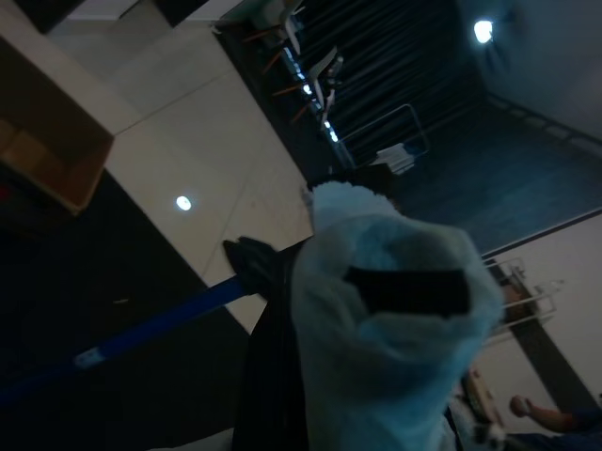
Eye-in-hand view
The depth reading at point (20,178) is 65 cm.
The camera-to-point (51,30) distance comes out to 127 cm.
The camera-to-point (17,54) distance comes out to 80 cm.
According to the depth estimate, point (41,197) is 68 cm from the camera.
